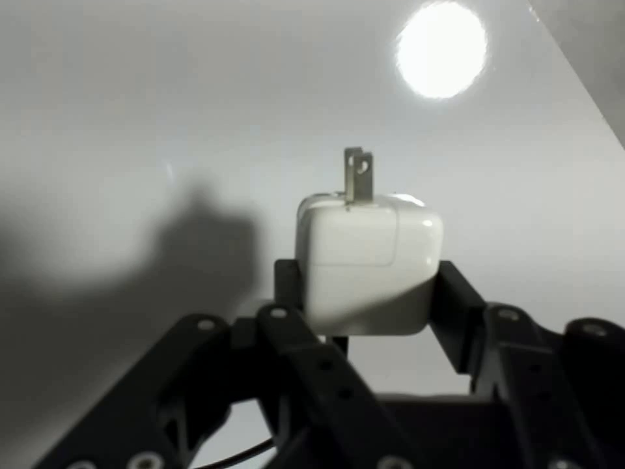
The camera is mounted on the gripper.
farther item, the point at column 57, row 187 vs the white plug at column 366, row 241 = point at column 57, row 187
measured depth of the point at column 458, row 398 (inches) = 3.9
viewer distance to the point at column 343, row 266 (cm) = 14.5
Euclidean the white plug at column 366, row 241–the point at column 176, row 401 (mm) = 74
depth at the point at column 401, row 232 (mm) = 145
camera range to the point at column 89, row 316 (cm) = 24.5
